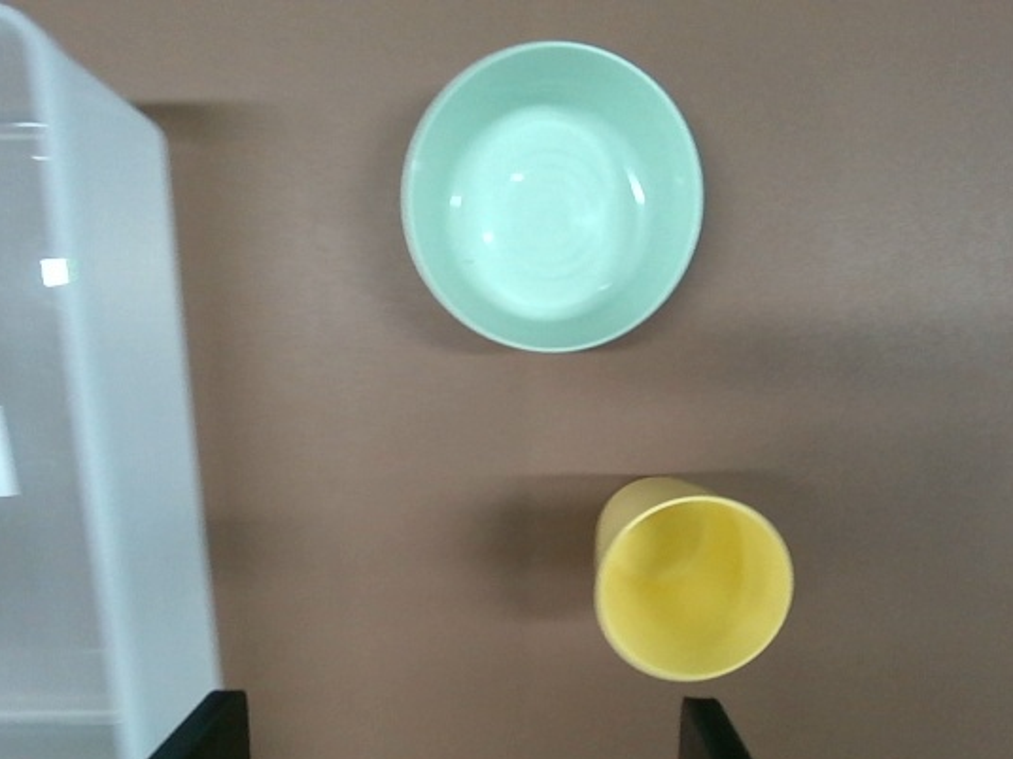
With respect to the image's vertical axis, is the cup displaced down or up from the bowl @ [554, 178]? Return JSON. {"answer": "down"}
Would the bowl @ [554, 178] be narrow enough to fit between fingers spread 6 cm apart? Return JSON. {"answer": false}
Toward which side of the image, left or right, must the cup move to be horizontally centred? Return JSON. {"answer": "left"}
